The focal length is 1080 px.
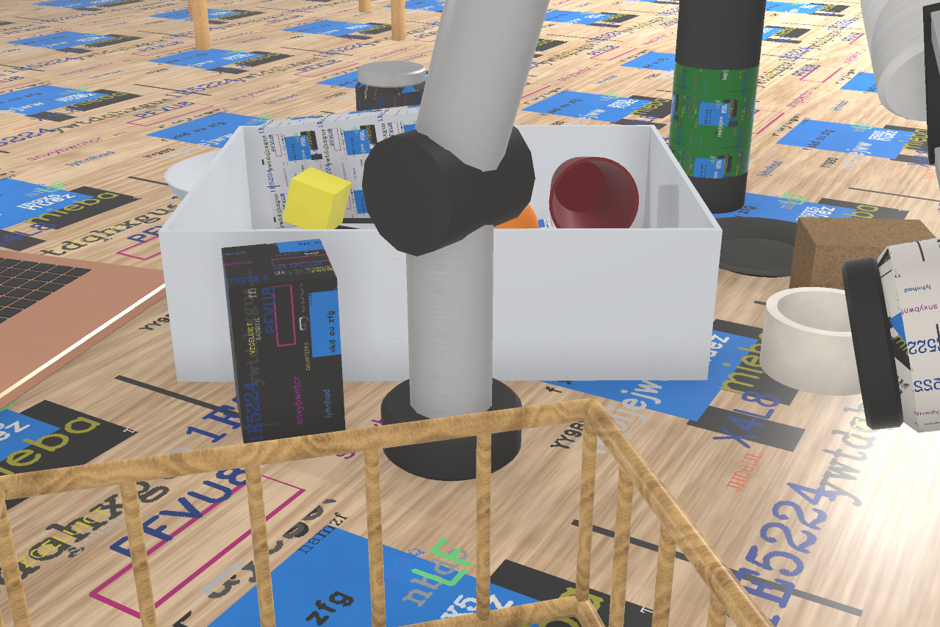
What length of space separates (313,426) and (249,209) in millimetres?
397

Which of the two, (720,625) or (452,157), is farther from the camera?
(452,157)

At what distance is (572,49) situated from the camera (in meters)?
2.04

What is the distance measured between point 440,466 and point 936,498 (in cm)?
30.9

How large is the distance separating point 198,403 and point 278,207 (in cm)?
25.7

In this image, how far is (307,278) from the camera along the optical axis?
2.240 ft

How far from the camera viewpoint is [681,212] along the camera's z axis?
0.88 metres

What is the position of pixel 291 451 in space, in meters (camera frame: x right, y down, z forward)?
(-0.080, 0.061, 0.479)

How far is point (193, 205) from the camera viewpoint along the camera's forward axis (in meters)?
0.84

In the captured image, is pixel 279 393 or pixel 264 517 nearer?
pixel 264 517

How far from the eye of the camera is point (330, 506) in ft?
2.17

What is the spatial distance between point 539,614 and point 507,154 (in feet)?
0.86

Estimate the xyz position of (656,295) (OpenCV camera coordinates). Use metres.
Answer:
(0.136, -0.013, 0.783)

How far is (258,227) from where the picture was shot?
42.24 inches

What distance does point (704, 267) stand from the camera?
2.542 feet

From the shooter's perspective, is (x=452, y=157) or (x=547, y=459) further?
(x=547, y=459)

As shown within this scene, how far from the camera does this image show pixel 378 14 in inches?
96.11
